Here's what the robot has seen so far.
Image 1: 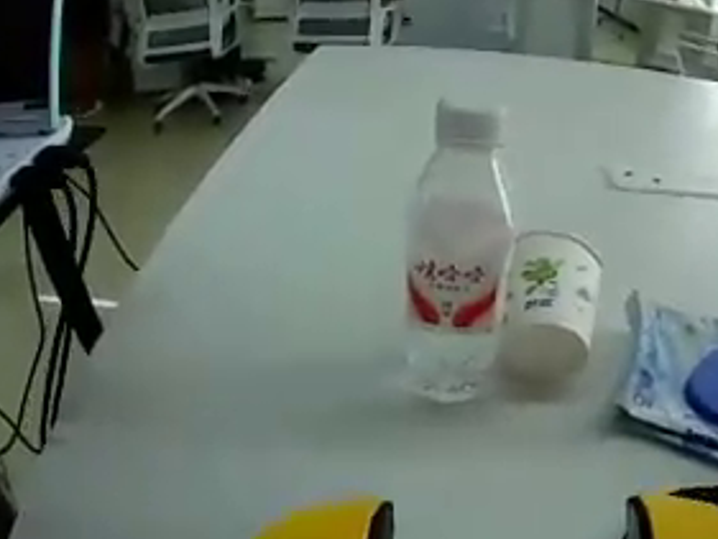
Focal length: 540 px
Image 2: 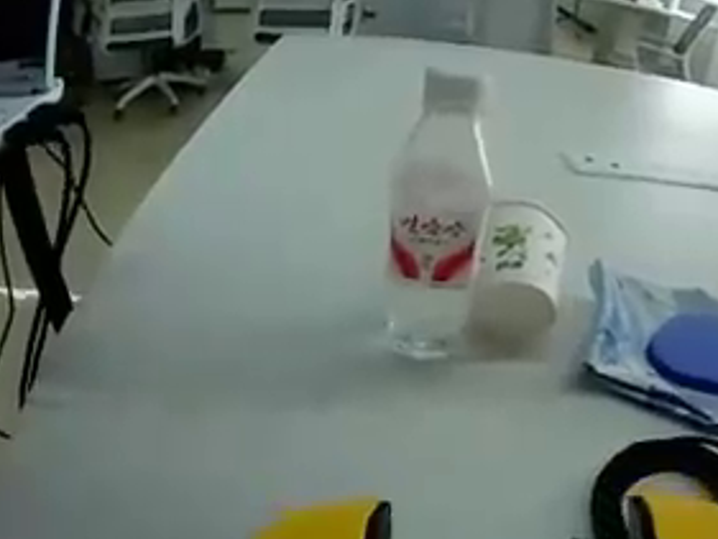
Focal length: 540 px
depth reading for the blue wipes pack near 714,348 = 0.316 m.
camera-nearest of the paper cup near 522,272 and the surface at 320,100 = The paper cup near 522,272.
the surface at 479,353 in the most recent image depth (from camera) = 0.336 m.
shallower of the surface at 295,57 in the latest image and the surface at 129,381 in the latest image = The surface at 129,381 in the latest image.
